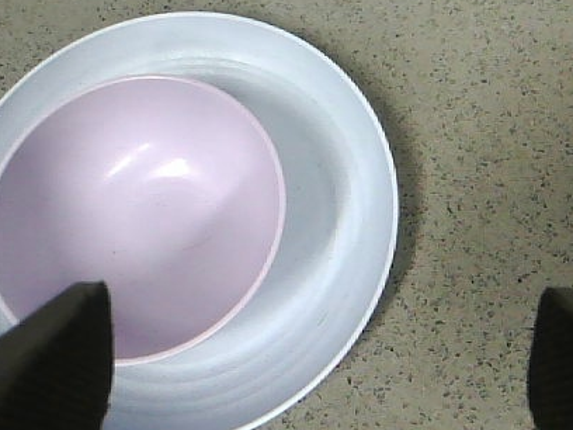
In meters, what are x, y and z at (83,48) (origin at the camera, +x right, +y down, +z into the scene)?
(-0.110, -0.091, 0.380)

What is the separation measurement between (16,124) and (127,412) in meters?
0.159

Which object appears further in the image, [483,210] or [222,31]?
[222,31]

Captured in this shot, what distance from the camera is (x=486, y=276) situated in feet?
1.108

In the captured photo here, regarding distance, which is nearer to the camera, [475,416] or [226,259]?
[475,416]

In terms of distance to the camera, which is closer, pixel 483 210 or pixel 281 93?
pixel 483 210

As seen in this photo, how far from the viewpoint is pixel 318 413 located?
32.4cm

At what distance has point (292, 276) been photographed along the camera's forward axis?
34.3 centimetres

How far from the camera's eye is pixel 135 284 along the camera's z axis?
1.127 feet

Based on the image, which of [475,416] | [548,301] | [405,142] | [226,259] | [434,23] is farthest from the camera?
[434,23]

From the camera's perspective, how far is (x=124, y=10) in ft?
1.394

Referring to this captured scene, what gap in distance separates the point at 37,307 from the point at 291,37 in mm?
182

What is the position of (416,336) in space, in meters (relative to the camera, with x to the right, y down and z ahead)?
(0.062, 0.058, 0.332)

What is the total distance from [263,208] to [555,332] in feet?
0.776

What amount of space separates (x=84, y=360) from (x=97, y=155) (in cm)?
27.2

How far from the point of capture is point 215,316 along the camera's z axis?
304mm

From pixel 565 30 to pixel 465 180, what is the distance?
0.369 ft

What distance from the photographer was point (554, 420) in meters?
0.105

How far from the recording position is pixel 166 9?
1.382 feet

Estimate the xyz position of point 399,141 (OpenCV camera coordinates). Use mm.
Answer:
(61, -40, 371)

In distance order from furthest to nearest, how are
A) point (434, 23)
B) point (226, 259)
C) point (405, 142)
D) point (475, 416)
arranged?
point (434, 23) → point (405, 142) → point (226, 259) → point (475, 416)

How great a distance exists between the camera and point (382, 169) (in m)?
0.337

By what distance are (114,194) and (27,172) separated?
0.044 meters
